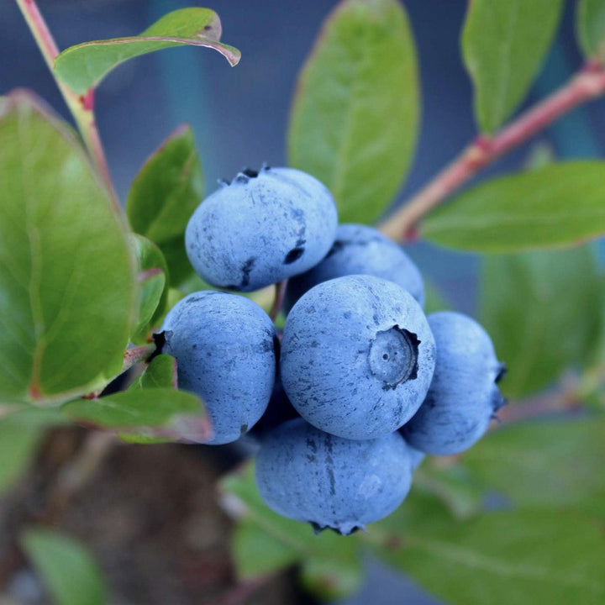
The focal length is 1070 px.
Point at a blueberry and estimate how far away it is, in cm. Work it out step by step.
Position in the image: (356, 356)
Edge pixels: (355, 439), (358, 276)
Apparent span = √((358 - 355)² + (439 - 276)²) = 163 px
Real span ≈ 1.4 cm
Distance from the camera = focal length × real span / apparent span = 1070 × 1.4 / 163 = 9.2 cm
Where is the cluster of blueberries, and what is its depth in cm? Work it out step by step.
Position in the image: (323, 353)
Edge pixels: (213, 194), (412, 474)
Apparent span = √((412 - 213)² + (474 - 194)²) = 344 px
Real span ≈ 3.2 cm
Distance from the camera = focal length × real span / apparent span = 1070 × 3.2 / 344 = 10.0 cm
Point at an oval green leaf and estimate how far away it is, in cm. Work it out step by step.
Position in the image: (152, 39)
Edge pixels: (55, 71), (219, 24)
Apparent span = √((219 - 55)² + (71 - 24)²) = 171 px
Real span ≈ 1.6 cm
Distance from the camera = focal length × real span / apparent span = 1070 × 1.6 / 171 = 10.0 cm
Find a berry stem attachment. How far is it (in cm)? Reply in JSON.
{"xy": [278, 299], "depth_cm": 11.2}
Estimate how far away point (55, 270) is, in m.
0.087
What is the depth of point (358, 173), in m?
0.150
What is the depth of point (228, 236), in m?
0.101
